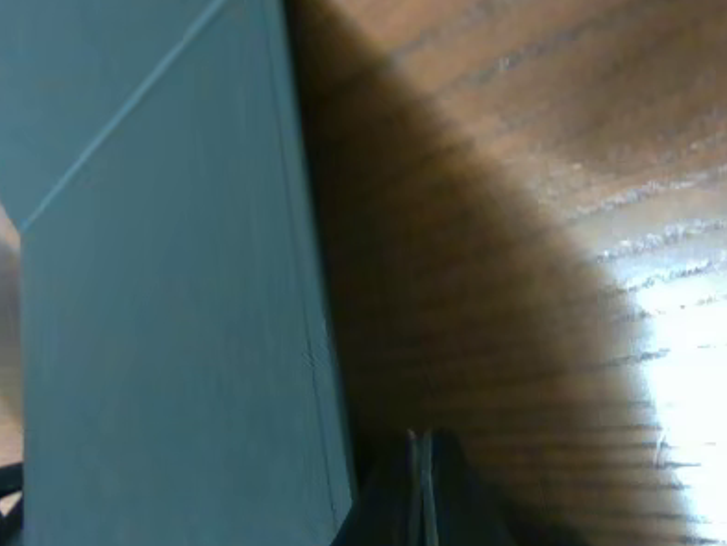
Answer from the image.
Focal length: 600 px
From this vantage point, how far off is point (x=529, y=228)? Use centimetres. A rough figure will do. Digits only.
13

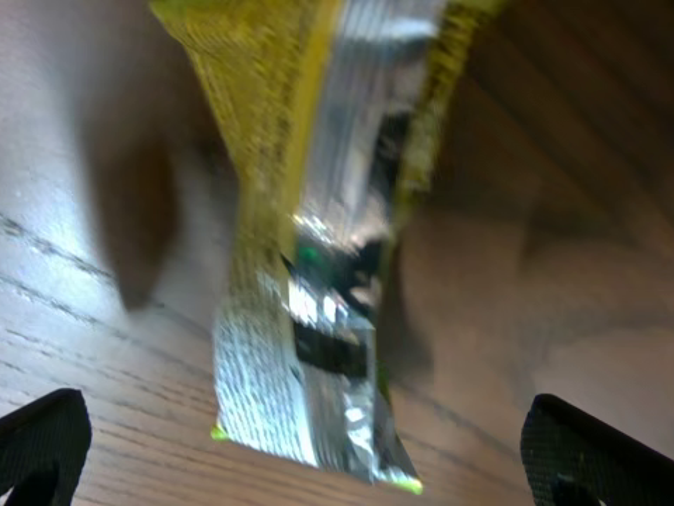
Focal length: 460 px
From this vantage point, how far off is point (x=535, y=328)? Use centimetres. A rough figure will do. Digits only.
14

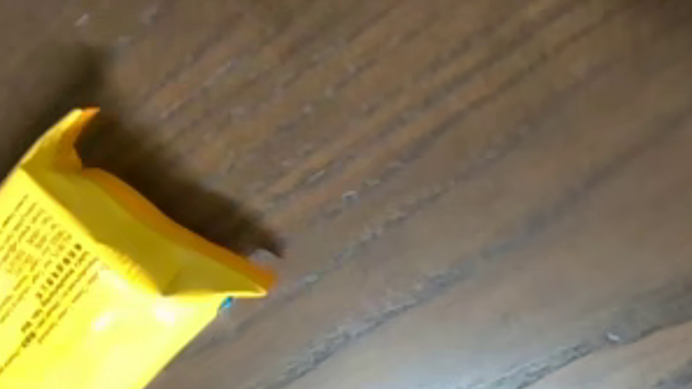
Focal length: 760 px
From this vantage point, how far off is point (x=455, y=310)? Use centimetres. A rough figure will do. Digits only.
17

